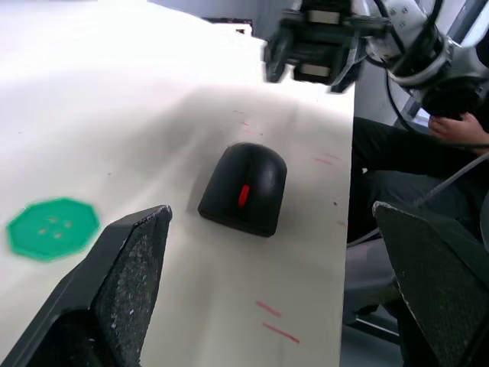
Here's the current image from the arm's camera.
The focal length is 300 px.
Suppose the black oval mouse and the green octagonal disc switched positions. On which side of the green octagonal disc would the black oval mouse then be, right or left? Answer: Left.
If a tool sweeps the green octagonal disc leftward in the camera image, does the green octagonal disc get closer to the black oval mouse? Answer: No.
